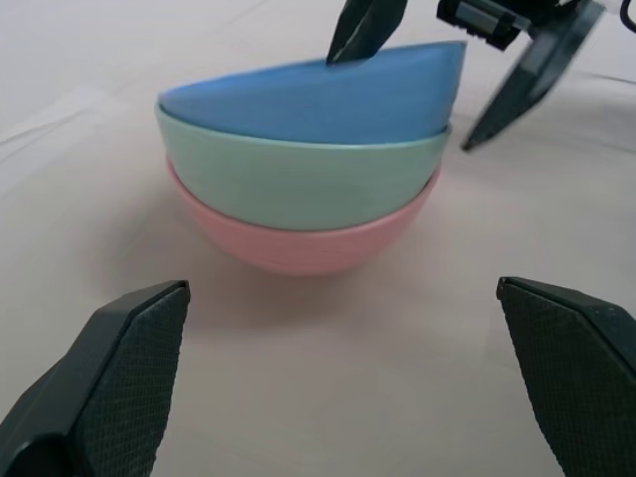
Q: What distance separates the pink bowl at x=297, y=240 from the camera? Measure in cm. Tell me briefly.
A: That's 18.5 cm.
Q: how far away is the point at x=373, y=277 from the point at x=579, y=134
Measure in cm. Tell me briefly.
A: About 23.6 cm, straight-line.
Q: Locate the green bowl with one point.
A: x=302, y=176
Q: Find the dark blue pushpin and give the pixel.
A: I can't see the dark blue pushpin here.
